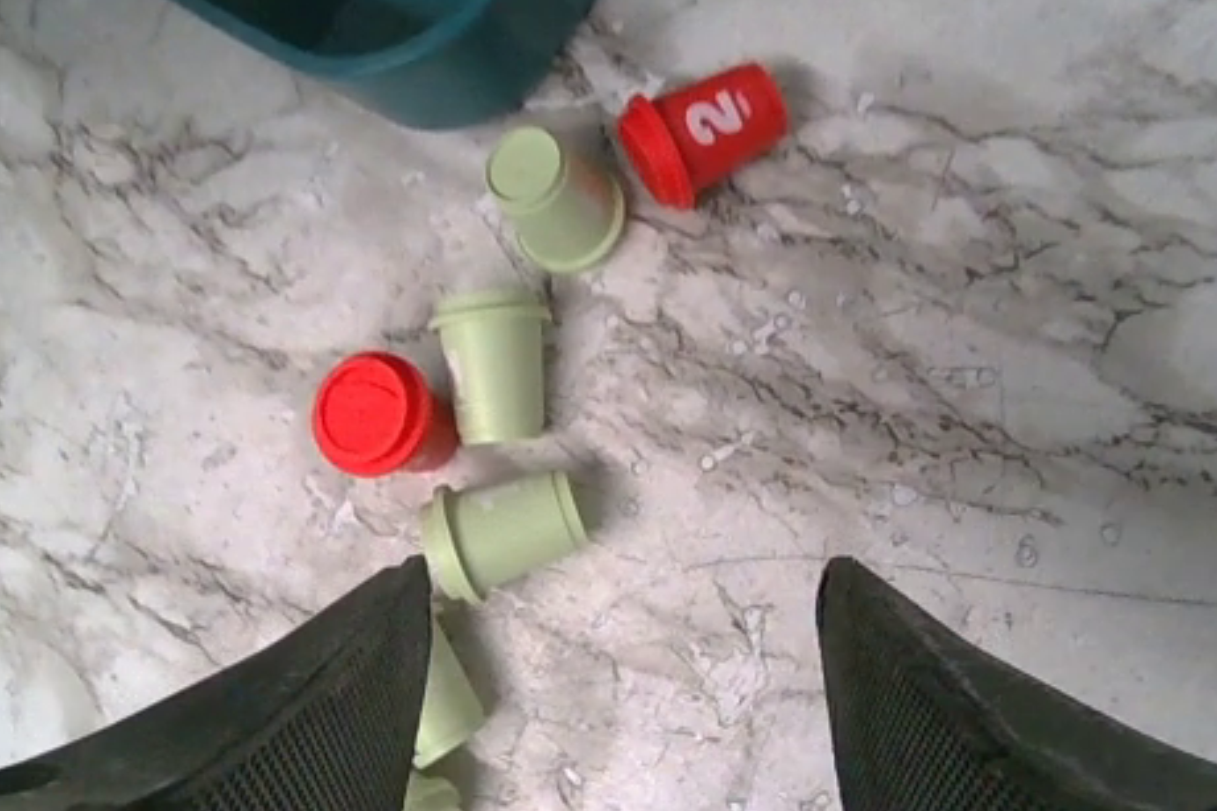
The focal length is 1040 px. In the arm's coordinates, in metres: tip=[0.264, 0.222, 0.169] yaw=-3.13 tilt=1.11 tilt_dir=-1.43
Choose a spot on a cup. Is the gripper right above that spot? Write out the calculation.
Cup: pixel (706, 130)
Going straight down, the gripper lands at: (763, 645)
Error right in the image ~ -0.007 m
Error up in the image ~ 0.142 m
Image right, in the arm's axes = (cos(yaw), sin(yaw)) = (cos(-3.13), sin(-3.13)) = (-1.000, -0.012)
Image up, in the arm's axes = (-sin(yaw), cos(yaw)) = (0.012, -1.000)
Move = error right * image right + error up * image up = -0.007 * (-1.000, -0.012) + 0.142 * (0.012, -1.000) = (0.009, -0.142) m
New position = tip + move = (0.264, 0.222) + (0.009, -0.142) = (0.273, 0.080) m
Length of the move = sqrt(0.009**2 + (-0.142)**2) = 0.142 m
Lined up (within 0.02 m)? 0.142 >= 0.02, so no
